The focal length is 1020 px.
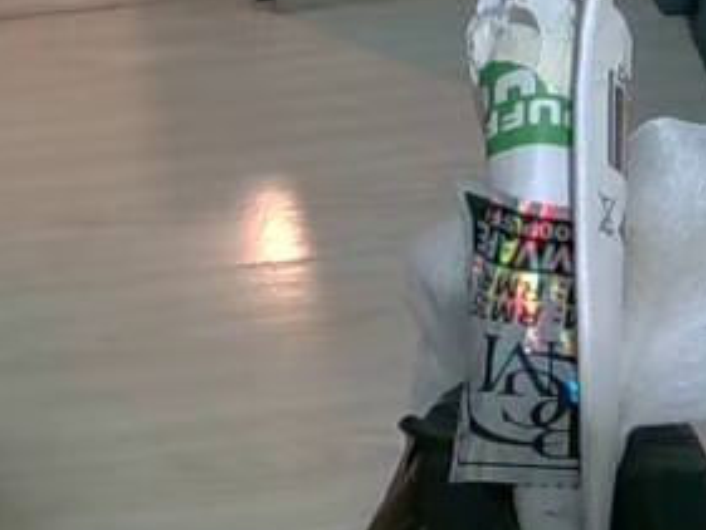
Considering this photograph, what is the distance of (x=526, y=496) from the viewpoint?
0.233 ft

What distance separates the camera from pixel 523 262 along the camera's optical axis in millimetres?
73

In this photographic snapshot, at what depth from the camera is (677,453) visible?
0.07 meters

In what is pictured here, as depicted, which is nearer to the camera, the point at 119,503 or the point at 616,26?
the point at 616,26

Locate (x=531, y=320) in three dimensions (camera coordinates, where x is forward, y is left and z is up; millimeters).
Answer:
(73, -13, -4)

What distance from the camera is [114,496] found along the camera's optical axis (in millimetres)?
830

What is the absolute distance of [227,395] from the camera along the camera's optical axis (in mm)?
865

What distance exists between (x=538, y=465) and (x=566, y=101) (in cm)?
2.8

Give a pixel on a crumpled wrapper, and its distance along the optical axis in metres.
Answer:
[543,330], 0.072 metres

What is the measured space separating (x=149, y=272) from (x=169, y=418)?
0.15m

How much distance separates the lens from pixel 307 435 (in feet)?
2.75

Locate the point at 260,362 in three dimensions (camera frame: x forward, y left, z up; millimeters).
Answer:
(879, 78, -83)

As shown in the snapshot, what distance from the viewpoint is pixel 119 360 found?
0.89 metres

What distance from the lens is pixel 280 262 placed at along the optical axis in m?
0.94

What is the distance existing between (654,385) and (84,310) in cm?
88.1

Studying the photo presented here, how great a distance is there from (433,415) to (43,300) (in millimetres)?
902
